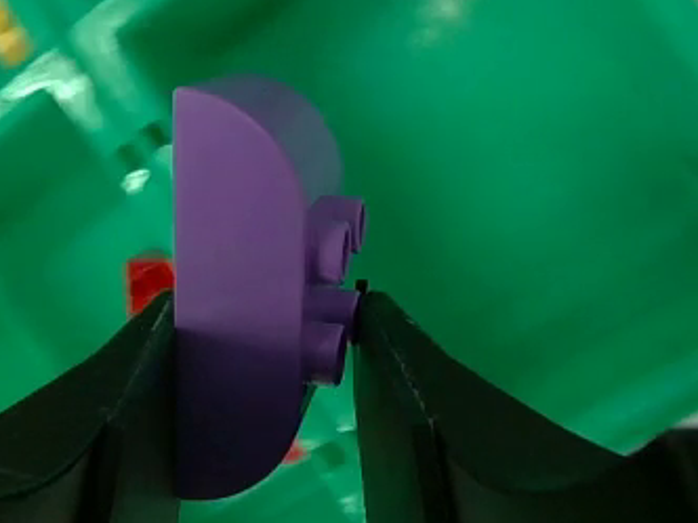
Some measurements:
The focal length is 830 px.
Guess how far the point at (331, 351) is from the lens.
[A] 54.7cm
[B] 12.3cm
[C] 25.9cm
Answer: B
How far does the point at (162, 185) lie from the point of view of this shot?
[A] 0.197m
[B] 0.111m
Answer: A
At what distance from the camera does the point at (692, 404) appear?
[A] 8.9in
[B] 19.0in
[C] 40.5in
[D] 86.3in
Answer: A
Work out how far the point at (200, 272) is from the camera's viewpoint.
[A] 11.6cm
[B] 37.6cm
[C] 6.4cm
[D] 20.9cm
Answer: A
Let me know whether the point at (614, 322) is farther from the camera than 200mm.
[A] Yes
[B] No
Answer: A
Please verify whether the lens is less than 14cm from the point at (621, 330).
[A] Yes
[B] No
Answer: B
